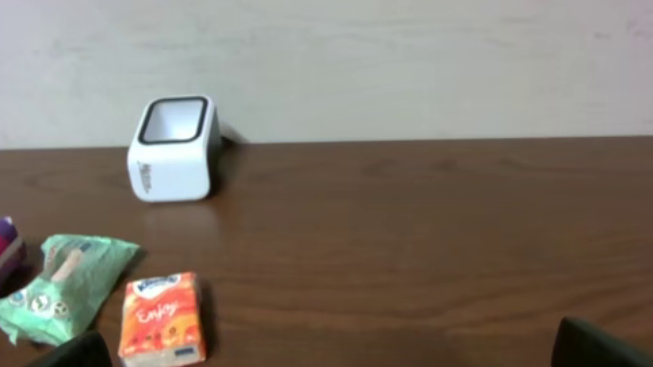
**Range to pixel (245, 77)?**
59.1 cm

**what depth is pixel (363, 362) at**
29.0 cm

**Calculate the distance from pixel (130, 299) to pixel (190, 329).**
6.0 cm

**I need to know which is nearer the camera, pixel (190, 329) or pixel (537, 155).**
pixel (190, 329)

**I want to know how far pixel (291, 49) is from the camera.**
56.9 cm

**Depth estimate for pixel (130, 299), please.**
31.4 cm

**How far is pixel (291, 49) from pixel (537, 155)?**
33.4 cm

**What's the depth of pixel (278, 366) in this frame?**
29.0 cm

